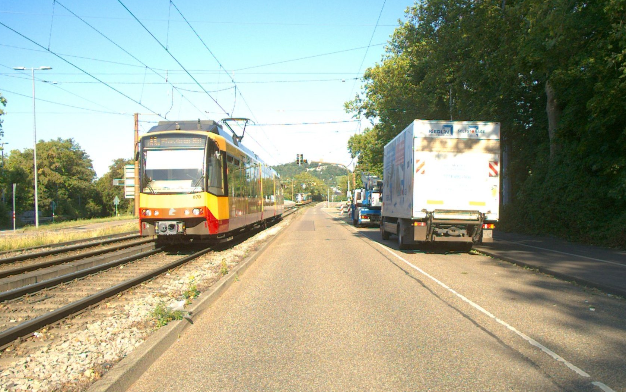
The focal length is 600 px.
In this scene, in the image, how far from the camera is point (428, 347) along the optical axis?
21.0ft

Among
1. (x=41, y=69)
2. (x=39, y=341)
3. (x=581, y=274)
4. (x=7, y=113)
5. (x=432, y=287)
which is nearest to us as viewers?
(x=39, y=341)

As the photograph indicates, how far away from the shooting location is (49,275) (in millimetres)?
12154

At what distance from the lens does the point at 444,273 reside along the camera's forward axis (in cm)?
1309

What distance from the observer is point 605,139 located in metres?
19.7

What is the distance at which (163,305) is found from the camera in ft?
27.9

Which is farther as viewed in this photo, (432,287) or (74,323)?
(432,287)

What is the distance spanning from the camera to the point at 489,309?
8.65 meters

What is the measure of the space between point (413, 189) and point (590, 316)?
30.9 feet

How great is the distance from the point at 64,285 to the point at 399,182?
1216 cm

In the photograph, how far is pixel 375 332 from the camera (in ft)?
23.1

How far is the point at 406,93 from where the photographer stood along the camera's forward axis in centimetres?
4751

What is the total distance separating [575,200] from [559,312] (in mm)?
13374

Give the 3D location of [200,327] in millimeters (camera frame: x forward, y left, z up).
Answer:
(7330, 1361, -1520)

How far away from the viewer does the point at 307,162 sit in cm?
6410

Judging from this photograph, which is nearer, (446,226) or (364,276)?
(364,276)

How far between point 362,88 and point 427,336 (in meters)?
56.1

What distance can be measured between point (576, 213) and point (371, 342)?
636 inches

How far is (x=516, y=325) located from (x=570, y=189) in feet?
49.9

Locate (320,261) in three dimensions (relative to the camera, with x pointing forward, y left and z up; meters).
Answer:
(15.44, -0.20, -1.60)

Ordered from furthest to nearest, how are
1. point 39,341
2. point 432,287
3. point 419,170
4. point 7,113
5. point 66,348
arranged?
point 7,113 > point 419,170 > point 432,287 > point 39,341 > point 66,348

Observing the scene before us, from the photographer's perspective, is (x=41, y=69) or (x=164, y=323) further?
(x=41, y=69)

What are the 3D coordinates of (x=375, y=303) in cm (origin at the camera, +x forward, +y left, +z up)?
(916, -96, -156)
